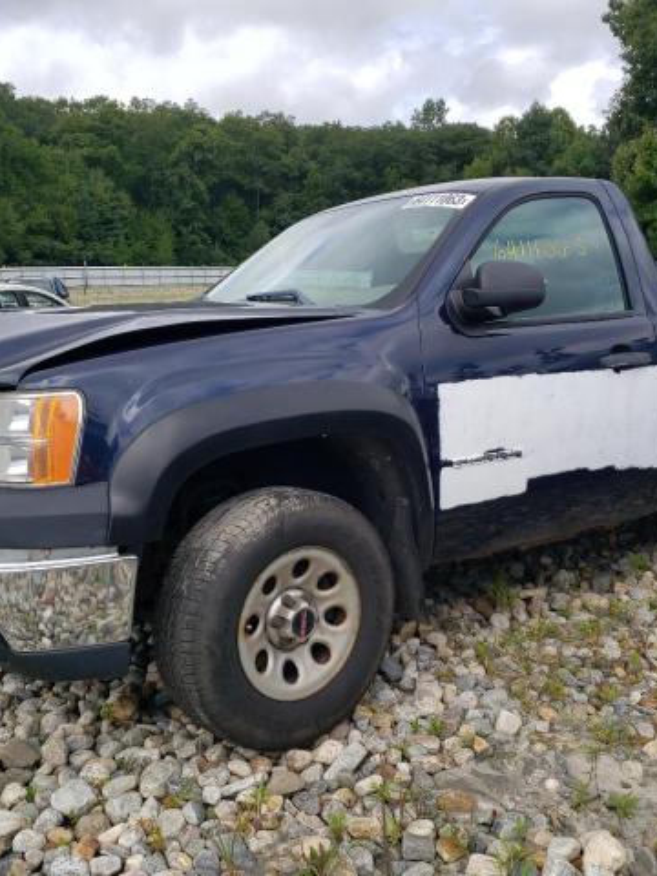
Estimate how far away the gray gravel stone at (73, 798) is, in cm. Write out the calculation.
Endpoints: (58, 812), (89, 784)
True size ≈ 12.5 cm
Apparent size = √((89 − 58)² + (812 − 784)²) = 42 px
Focal length ≈ 870 px
Depth = focal length × true size / apparent size = 870 × 12.5 / 42 = 258.9 cm
